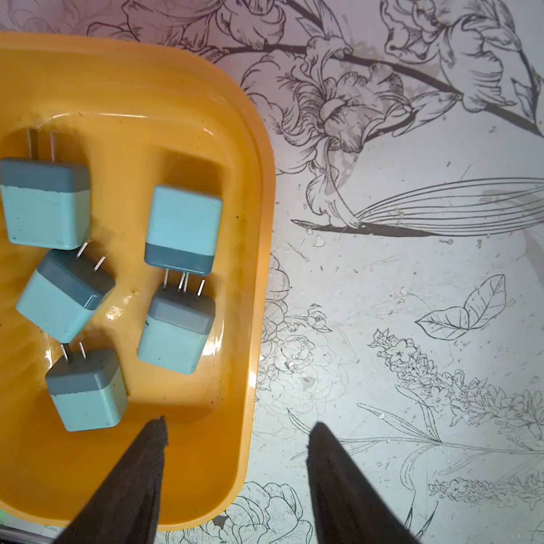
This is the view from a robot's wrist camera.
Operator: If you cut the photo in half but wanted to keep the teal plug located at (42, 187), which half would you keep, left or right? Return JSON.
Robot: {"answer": "left"}
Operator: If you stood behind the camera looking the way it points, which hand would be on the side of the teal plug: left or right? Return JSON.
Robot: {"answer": "left"}
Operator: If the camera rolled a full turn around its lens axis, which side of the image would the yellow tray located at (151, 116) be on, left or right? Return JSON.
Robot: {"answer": "left"}
